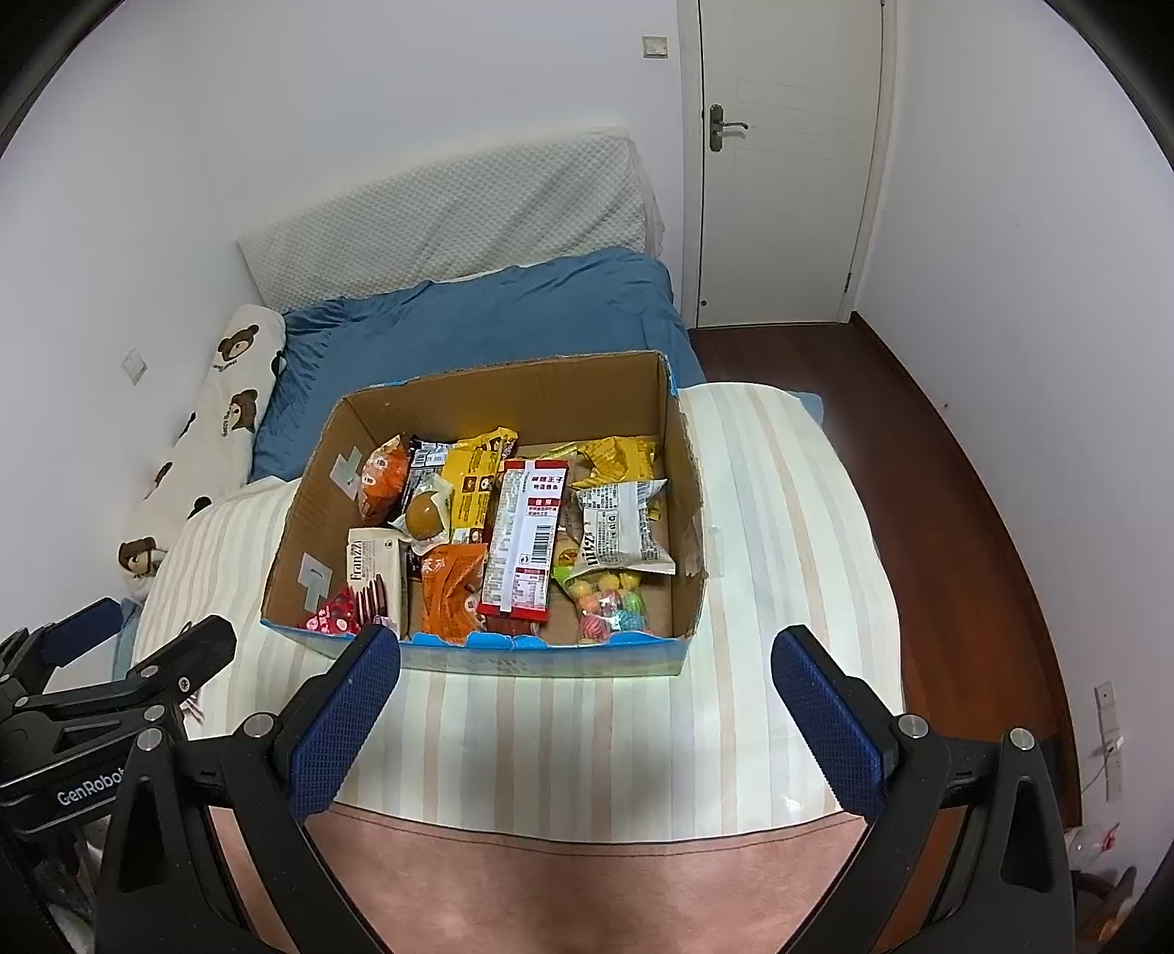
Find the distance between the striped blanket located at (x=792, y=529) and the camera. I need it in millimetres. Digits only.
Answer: 409
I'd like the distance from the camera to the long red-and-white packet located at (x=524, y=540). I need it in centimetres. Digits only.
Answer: 39.8
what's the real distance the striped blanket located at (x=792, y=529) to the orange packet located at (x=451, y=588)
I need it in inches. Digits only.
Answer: 12.8
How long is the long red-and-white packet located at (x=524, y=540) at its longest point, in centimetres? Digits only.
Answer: 14.8
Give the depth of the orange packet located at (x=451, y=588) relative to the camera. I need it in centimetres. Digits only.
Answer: 38.2
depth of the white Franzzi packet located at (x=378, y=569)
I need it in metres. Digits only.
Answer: 0.390
